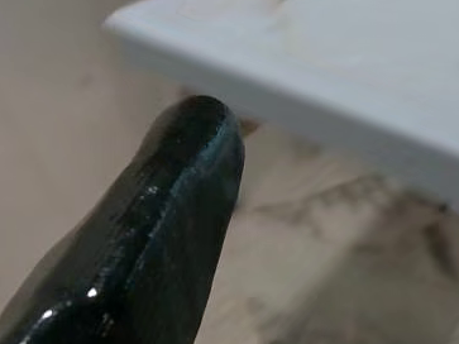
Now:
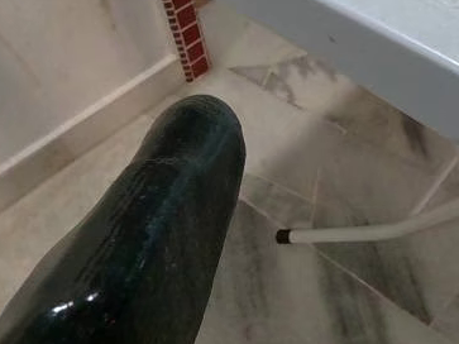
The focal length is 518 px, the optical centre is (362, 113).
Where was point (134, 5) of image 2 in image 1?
hidden
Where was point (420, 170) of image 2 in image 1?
[453, 292]
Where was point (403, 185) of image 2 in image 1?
[438, 309]
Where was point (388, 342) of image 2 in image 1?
out of view
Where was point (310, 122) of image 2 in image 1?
[338, 253]
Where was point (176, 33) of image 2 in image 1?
hidden
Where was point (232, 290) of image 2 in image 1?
out of view
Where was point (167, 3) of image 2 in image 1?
hidden
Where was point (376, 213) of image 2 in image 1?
[414, 341]
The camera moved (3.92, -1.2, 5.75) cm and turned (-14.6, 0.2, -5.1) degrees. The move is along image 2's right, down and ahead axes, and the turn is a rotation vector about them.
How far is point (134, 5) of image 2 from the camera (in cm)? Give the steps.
Same point in image 1: hidden, so can't triangulate
Estimated depth ≈ 94.9 cm
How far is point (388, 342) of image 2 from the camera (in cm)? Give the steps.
Same point in image 1: out of view, so can't triangulate
Estimated depth ≈ 83.7 cm
